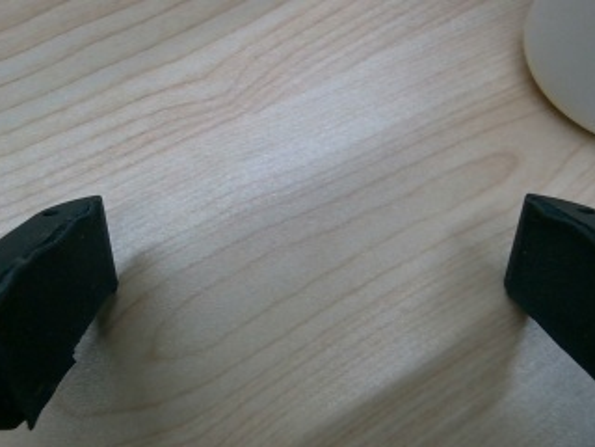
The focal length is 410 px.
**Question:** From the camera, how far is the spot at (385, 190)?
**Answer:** 10.8 cm.

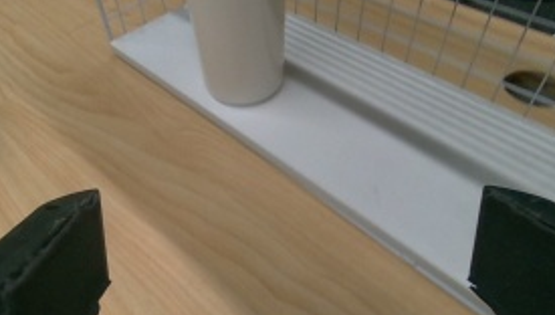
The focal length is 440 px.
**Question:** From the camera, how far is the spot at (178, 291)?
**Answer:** 25.8 cm.

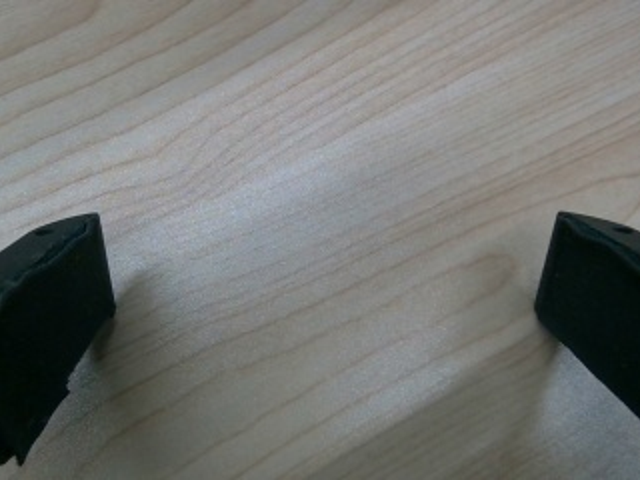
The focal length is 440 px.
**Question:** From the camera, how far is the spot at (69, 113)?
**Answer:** 11.1 cm.

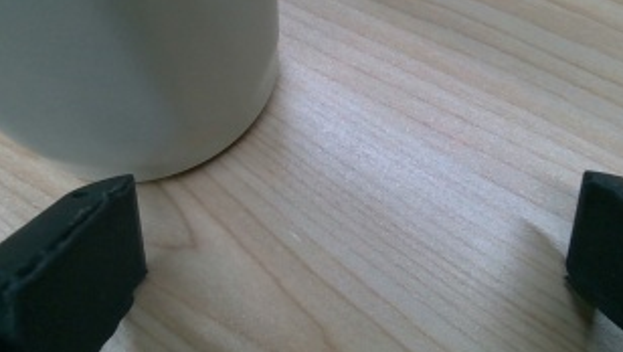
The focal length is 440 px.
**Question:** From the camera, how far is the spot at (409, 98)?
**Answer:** 11.9 cm.

